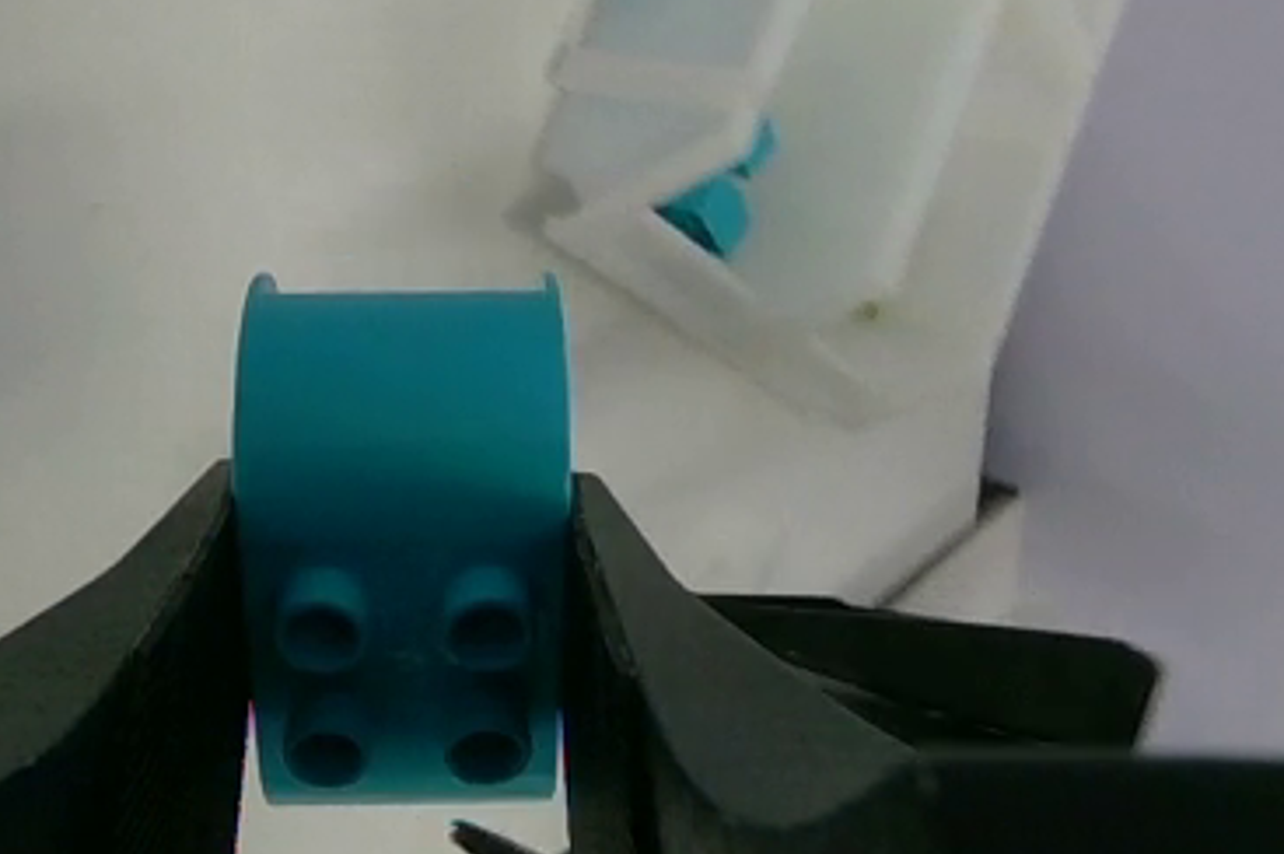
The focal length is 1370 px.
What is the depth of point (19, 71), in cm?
31.8
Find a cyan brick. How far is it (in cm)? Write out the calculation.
Position in the image: (397, 582)
Opposite edges: (402, 295), (402, 803)
Size in pixels = 803 - 295 = 508 px
Physical size: about 4.9 cm
Depth = focal length * physical size / size in pixels = 1370 * 4.9 / 508 = 13.2 cm
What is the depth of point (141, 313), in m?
0.358
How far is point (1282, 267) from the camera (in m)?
0.693
